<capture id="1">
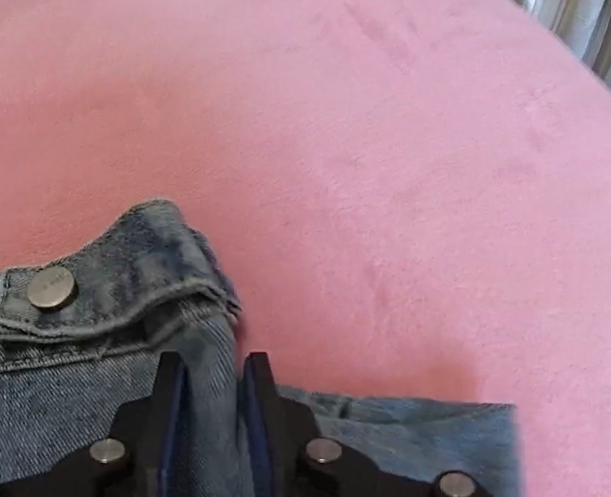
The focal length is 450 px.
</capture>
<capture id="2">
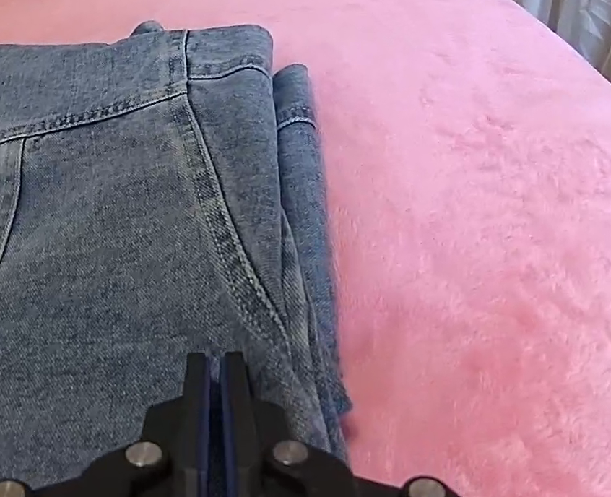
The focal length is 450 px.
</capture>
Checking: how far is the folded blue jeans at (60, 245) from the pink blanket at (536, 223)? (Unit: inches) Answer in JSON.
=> {"value_in": 7.8}
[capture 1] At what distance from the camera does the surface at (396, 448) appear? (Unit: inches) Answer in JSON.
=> {"value_in": 4.3}
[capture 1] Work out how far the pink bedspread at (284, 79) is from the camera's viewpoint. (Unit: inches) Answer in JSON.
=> {"value_in": 8.0}
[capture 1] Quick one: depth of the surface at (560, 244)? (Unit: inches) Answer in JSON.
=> {"value_in": 6.5}
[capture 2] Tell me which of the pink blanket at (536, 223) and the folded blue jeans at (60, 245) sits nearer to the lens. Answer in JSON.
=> {"value": "folded blue jeans"}
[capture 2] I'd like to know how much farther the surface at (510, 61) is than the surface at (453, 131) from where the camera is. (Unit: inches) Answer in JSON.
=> {"value_in": 1.9}
